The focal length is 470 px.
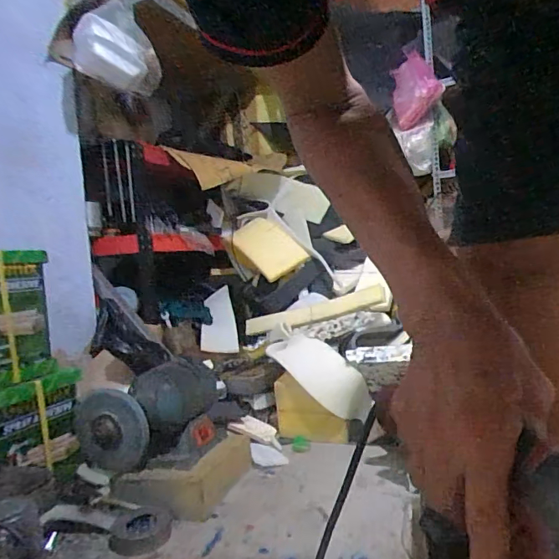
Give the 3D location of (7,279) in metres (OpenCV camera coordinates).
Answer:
(-0.621, -0.001, 1.073)

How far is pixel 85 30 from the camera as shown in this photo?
140.8cm

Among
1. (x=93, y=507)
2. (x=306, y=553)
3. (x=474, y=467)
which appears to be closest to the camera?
(x=474, y=467)

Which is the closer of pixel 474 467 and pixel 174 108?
pixel 474 467

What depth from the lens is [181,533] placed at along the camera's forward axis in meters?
0.90

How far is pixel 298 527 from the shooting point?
2.945ft

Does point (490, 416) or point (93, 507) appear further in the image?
point (93, 507)

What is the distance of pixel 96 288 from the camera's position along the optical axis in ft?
5.53

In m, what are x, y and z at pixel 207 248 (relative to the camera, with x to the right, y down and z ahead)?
(-0.287, -0.126, 1.888)

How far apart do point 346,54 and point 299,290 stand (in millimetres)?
1418

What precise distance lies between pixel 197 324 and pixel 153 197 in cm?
50.4

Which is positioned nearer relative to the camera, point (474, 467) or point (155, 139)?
point (474, 467)

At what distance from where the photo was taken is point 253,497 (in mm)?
1031

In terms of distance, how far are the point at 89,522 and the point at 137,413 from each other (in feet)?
0.74

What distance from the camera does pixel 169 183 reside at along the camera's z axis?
1.88 m

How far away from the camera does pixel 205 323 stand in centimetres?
173.2

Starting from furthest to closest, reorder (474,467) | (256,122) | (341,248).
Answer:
(256,122)
(341,248)
(474,467)

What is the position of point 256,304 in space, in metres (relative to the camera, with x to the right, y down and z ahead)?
(-0.090, 0.096, 1.838)

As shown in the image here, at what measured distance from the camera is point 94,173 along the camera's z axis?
1.73 metres

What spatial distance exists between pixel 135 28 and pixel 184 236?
71.8 cm

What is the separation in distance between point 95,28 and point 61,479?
1258mm

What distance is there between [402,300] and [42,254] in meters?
1.15

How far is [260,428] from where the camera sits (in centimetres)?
135.4
